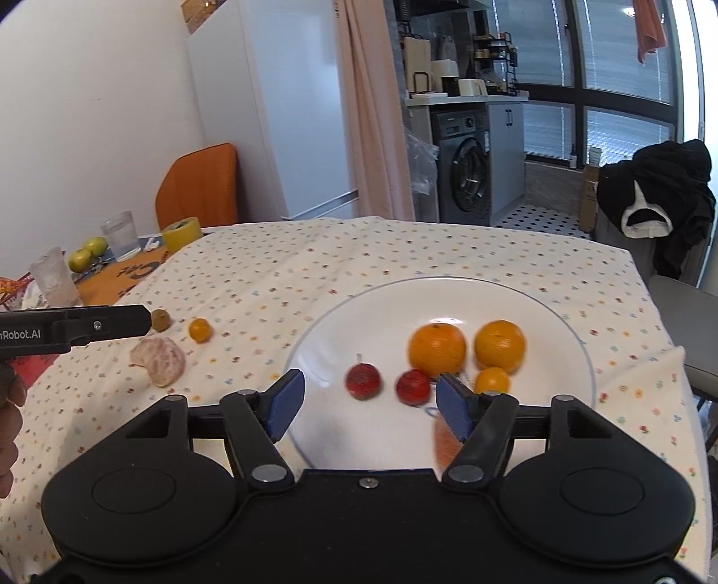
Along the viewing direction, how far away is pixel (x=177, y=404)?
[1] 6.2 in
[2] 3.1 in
[2]
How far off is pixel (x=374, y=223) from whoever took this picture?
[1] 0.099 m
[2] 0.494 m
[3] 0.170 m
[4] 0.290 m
[2]
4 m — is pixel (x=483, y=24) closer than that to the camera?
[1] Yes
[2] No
[1]
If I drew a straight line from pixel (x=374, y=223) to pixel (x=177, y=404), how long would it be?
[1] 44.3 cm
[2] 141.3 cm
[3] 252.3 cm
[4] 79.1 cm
[1]
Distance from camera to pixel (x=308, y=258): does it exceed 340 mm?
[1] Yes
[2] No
[1]
